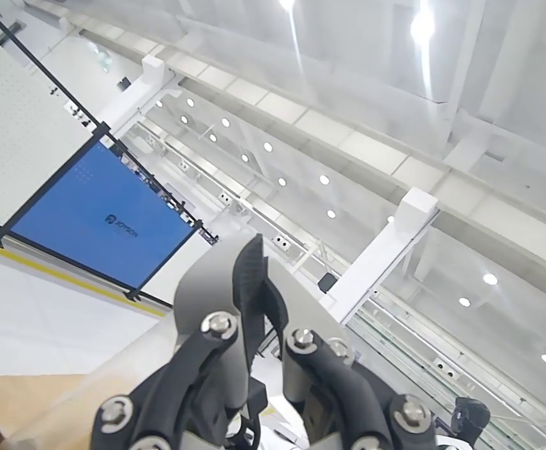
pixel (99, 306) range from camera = 8.3ft.
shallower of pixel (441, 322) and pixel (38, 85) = Pixel (38, 85).
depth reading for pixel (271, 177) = 35.4ft.
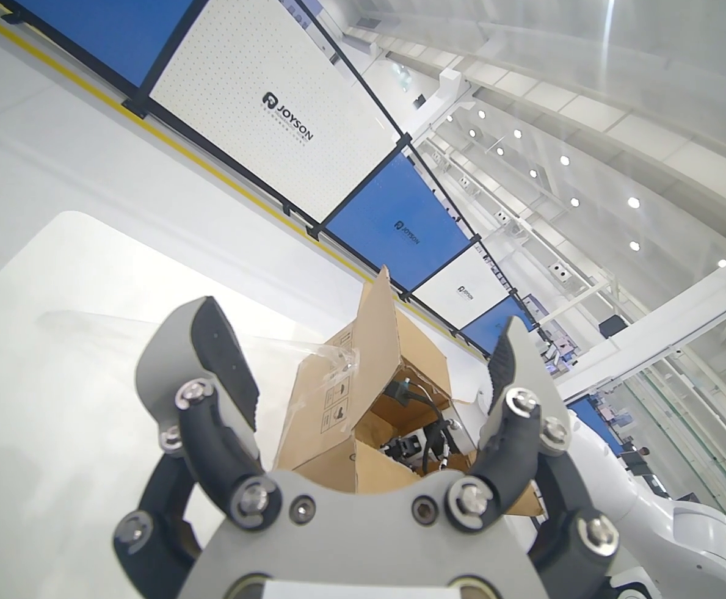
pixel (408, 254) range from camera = 10.4ft.
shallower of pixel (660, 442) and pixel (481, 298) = Pixel (481, 298).
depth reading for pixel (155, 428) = 1.1ft.
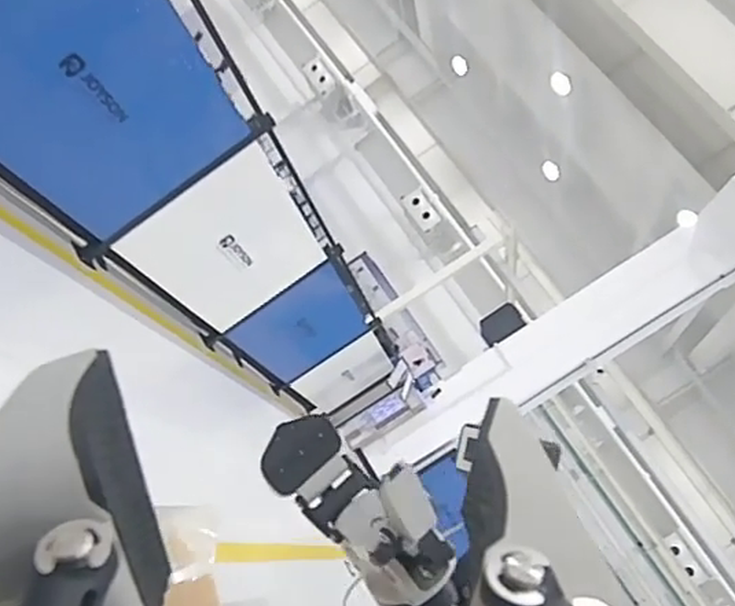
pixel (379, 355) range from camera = 20.8ft.
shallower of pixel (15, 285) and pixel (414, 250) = Pixel (15, 285).
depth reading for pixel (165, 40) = 8.7ft.
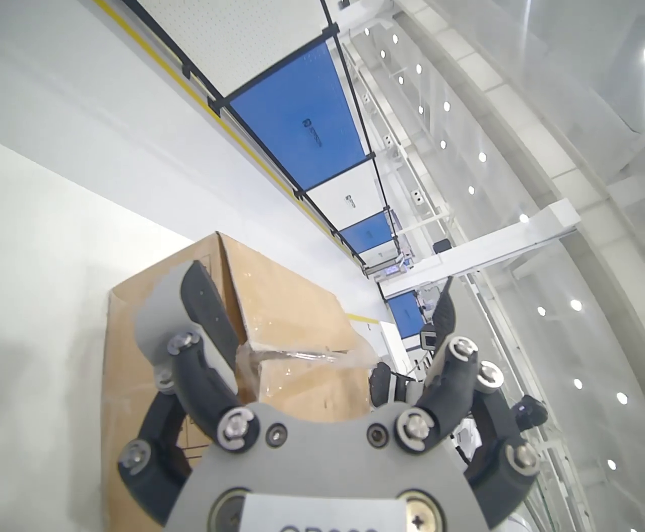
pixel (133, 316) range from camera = 0.8ft.
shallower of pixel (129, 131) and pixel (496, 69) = Pixel (129, 131).
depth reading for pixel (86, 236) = 0.8ft.
